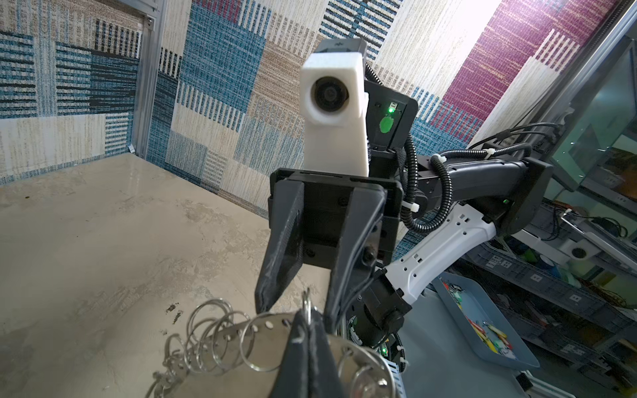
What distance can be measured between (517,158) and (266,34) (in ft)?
1.965

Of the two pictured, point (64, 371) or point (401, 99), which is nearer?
point (401, 99)

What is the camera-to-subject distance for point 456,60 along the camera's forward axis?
555 millimetres

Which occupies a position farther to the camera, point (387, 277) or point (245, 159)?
point (245, 159)

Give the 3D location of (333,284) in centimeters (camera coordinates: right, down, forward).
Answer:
(1.3, 4.0, 10.4)

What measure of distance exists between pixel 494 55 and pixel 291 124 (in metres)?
0.531

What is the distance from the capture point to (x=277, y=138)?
2.234 ft

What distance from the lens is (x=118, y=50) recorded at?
0.564 metres

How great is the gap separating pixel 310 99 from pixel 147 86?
752mm

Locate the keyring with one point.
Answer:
(272,339)

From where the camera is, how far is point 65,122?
514 mm

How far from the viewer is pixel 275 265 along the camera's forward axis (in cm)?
11.4

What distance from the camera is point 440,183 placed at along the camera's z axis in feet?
0.939

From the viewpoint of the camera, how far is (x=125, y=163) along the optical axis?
63.6 cm

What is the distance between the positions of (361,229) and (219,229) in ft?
1.714

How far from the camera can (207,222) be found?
0.579m

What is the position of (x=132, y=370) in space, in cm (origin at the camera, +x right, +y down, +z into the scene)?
(-22.4, 21.7, 28.9)

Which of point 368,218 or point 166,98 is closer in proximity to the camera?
point 368,218
